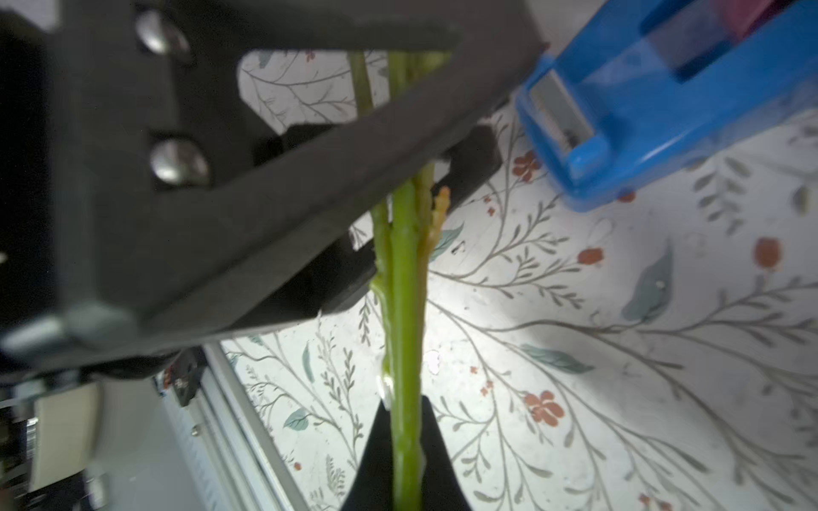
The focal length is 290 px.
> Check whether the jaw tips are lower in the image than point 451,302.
yes
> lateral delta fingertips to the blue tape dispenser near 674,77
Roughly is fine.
right 8 centimetres
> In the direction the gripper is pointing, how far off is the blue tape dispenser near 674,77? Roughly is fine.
~3 centimetres
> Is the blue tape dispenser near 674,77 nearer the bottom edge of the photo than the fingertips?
no
